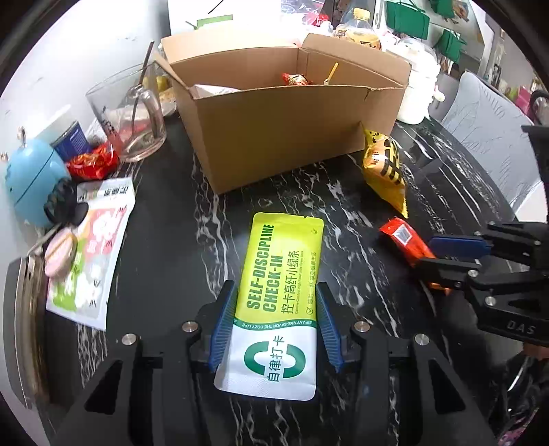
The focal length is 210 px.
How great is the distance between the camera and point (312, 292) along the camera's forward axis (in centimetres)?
11.9

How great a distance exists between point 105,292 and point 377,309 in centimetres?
20.1

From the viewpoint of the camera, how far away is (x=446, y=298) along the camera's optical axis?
0.124 m

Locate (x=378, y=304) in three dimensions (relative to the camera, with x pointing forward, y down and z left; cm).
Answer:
(12.6, 4.9, -7.2)

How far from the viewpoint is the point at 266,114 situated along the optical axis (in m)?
0.129

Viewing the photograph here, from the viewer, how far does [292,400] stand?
3.66 inches

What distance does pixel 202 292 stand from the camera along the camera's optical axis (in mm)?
129

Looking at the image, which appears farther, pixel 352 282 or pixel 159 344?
pixel 352 282

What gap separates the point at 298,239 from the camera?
5.54 inches

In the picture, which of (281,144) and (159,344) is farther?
(281,144)

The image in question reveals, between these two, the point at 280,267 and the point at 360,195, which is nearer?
the point at 280,267

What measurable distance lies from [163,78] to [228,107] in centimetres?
33.2

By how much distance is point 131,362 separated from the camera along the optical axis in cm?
5.0

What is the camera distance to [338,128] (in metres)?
0.171

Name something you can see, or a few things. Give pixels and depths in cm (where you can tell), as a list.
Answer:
- round pale-blue gadget (31,178)
- thin yellow stick (331,74): 23.3 cm
- red wrapper (297,80): 27.2 cm
- flat yellow-green pouch (281,274): 12.5 cm
- cardboard box (285,130): 14.9 cm
- clear glass mug (127,113)

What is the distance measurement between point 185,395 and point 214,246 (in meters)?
0.113

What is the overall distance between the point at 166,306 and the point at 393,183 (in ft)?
0.643

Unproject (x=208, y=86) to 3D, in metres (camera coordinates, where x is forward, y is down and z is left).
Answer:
(0.136, -0.119, 0.053)
